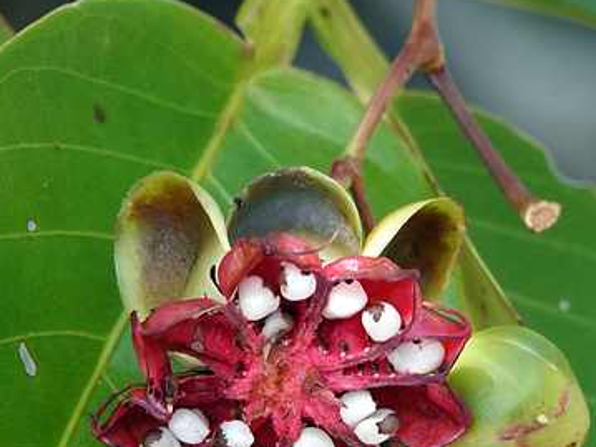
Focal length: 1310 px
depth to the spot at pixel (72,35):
0.180m
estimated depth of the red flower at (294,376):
0.163m
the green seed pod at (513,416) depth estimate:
0.160m
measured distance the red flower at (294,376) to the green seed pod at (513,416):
0.027m
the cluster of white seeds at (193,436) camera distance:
0.161m
